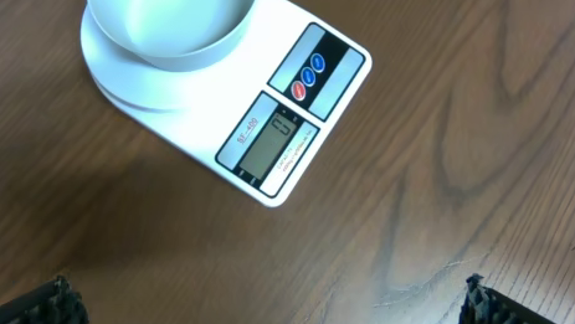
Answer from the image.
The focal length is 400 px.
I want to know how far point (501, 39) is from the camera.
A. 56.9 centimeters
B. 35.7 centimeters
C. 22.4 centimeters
B
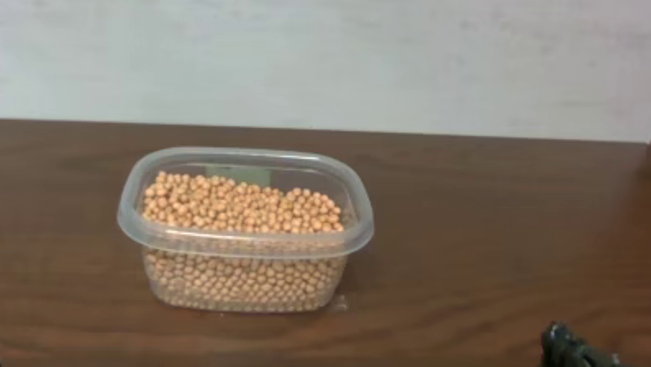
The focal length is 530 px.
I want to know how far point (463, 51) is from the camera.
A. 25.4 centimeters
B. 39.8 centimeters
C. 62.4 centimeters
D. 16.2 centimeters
C
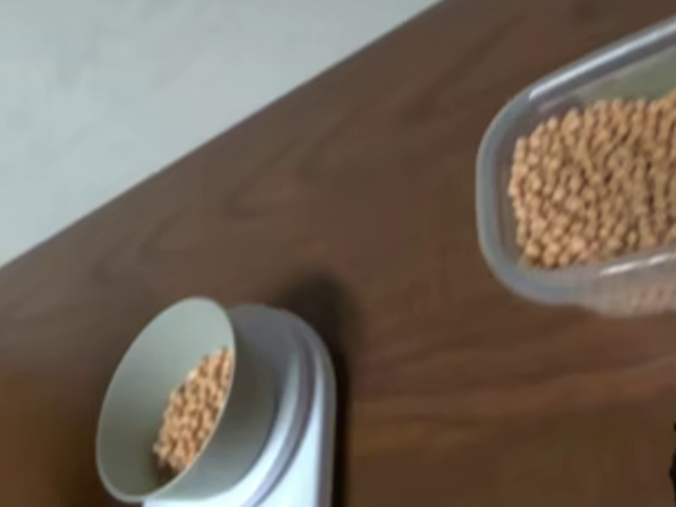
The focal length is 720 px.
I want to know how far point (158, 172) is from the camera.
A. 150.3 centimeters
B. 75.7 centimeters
B
